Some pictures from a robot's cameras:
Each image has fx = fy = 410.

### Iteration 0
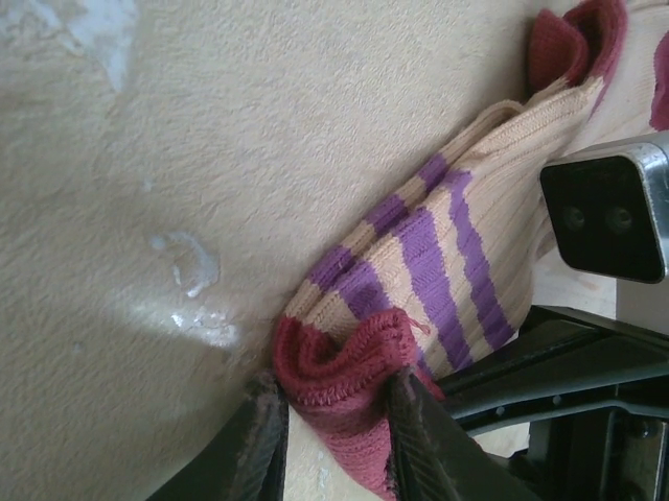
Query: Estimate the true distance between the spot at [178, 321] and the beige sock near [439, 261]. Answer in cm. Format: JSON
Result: {"answer_cm": 7.1}

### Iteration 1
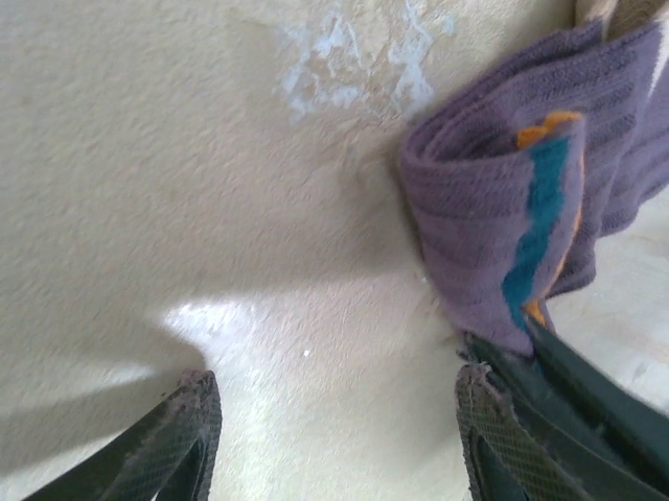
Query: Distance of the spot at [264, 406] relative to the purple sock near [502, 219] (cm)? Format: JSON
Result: {"answer_cm": 7.8}
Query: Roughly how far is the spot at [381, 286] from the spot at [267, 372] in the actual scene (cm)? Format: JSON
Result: {"answer_cm": 4.0}
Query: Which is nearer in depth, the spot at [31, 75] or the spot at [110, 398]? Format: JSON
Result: {"answer": "spot at [31, 75]"}
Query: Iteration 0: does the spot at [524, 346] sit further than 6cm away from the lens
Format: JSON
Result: {"answer": true}
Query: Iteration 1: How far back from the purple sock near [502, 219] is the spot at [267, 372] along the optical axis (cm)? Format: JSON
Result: {"answer_cm": 2.1}
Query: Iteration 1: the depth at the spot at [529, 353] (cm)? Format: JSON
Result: {"answer_cm": 11.4}
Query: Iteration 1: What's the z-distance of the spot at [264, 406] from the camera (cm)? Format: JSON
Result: {"answer_cm": 11.1}
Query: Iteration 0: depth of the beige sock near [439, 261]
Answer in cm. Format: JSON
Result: {"answer_cm": 11.5}
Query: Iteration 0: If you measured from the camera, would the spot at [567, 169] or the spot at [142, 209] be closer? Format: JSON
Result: {"answer": "spot at [142, 209]"}
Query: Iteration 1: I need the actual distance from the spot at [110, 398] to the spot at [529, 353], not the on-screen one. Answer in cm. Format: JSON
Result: {"answer_cm": 10.7}
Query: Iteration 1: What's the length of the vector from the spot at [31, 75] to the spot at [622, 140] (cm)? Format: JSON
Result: {"answer_cm": 13.9}
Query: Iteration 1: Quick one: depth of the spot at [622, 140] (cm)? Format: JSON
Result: {"answer_cm": 11.5}
